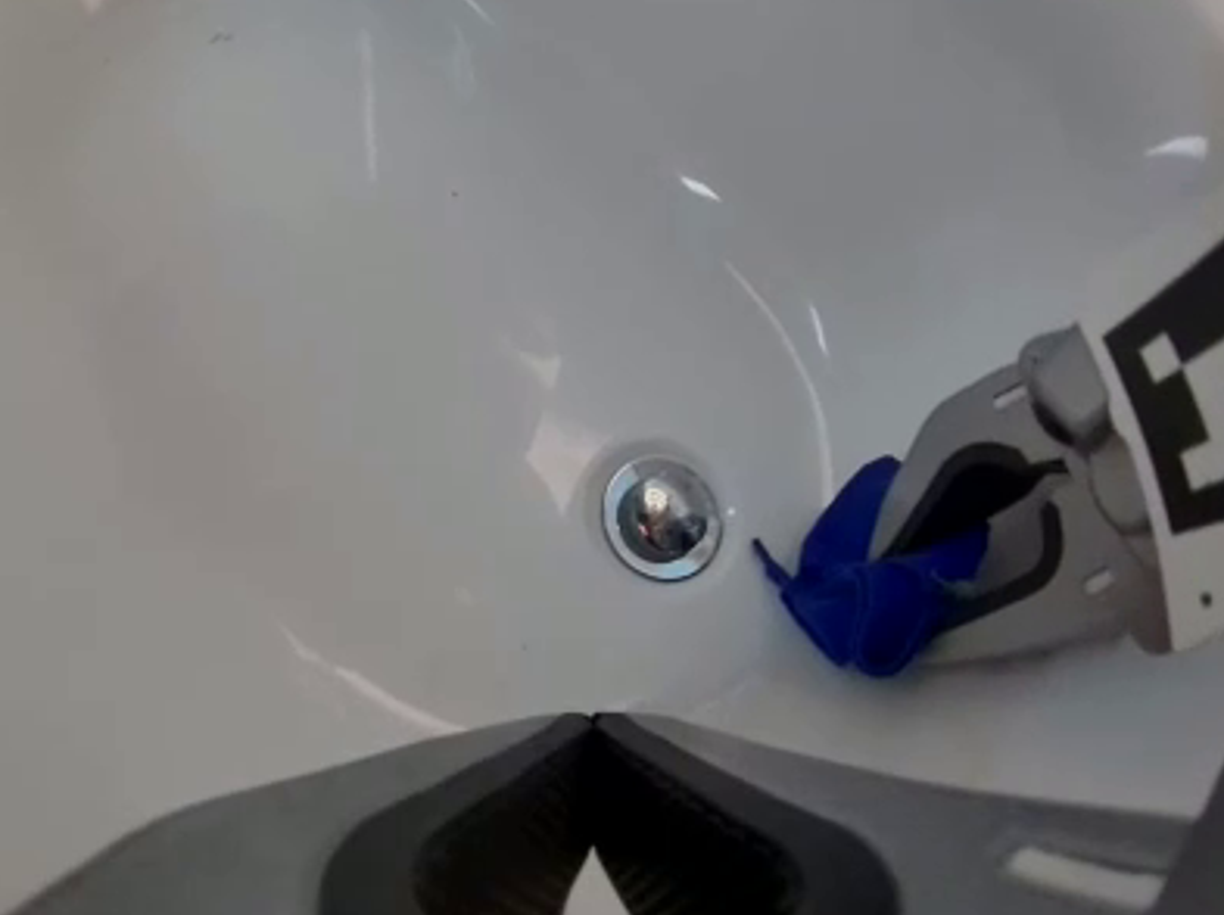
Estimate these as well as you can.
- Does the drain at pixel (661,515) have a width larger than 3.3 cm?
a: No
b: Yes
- b
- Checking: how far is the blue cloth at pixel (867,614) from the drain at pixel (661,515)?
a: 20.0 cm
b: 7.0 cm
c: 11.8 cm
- c
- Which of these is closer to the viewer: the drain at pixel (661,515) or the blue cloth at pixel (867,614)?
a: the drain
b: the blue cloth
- b
